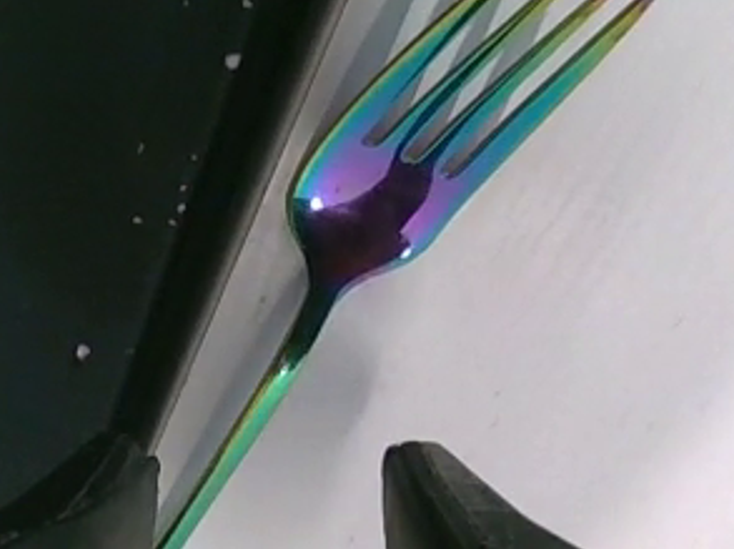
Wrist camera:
The point at (394, 231) is how far from the camera? Report lengths in cm. Number only. Answer: 14.7
Can you estimate how far the point at (394, 231) is from the point at (672, 224)? Report lengths in cm. Number only. Answer: 4.3
Depth to the point at (336, 194), please. Report lengths in cm. Number only. Answer: 14.3
